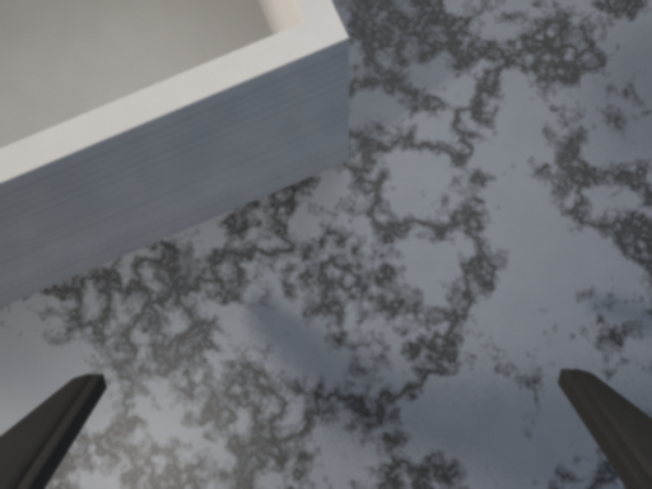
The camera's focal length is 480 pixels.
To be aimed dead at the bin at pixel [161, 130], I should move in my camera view up.
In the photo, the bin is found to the left of the gripper.
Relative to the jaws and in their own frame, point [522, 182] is 71 millimeters to the right, 24 millimeters up and 80 millimeters forward.
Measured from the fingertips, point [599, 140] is 139 millimeters away.
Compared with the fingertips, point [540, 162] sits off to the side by 78 millimeters to the right.
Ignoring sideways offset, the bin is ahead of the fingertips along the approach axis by 17 millimeters.
